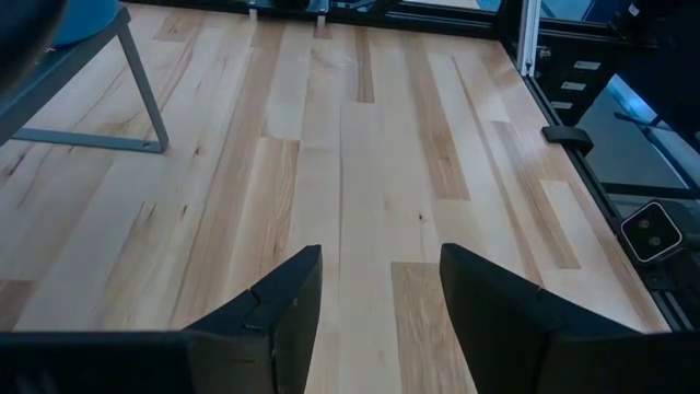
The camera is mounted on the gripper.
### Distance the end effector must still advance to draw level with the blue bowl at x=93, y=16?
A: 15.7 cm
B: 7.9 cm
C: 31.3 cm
A

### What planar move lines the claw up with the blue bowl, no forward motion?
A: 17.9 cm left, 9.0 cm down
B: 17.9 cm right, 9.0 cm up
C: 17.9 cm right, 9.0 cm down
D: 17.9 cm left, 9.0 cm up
D

